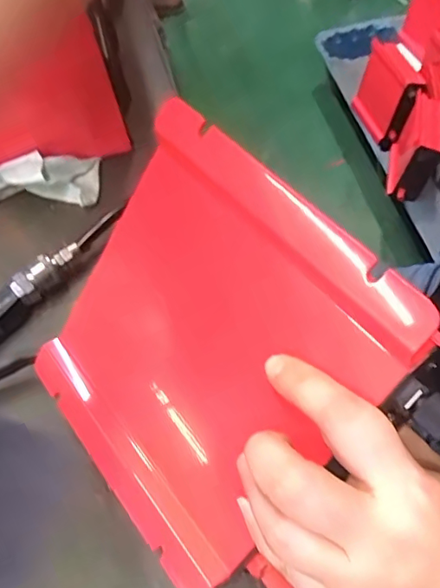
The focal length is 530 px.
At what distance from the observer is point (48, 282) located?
0.39m

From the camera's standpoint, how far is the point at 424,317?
0.583 ft

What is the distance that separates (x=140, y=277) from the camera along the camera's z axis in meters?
0.29

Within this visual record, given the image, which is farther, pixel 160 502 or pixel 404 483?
pixel 160 502

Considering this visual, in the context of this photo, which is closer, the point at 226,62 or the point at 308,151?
the point at 308,151

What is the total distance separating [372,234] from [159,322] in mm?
1155

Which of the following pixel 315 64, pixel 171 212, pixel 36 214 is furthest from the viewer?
pixel 315 64

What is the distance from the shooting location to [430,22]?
1489 millimetres

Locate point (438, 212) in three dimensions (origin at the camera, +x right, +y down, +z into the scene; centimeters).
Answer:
(46.5, -16.8, 114.0)

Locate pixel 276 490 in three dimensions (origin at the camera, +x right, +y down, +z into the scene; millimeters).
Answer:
(19, 66, 168)

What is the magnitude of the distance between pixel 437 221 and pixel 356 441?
1.05 m

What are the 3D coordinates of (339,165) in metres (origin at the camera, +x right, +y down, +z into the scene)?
(0.314, -0.327, 1.436)

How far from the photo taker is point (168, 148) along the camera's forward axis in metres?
0.27

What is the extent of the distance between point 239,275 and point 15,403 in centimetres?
18.8

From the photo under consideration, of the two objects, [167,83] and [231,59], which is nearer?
[167,83]

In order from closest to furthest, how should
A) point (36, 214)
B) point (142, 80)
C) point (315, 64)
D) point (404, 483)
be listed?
point (404, 483) < point (36, 214) < point (142, 80) < point (315, 64)

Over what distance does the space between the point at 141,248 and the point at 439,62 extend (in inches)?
44.89

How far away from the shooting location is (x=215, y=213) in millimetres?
258

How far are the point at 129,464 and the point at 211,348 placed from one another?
0.08 metres

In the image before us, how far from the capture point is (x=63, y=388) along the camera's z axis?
0.30 metres

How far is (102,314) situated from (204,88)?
179.2 centimetres

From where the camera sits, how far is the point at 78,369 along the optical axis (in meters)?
0.30

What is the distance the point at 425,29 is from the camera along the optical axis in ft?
4.95
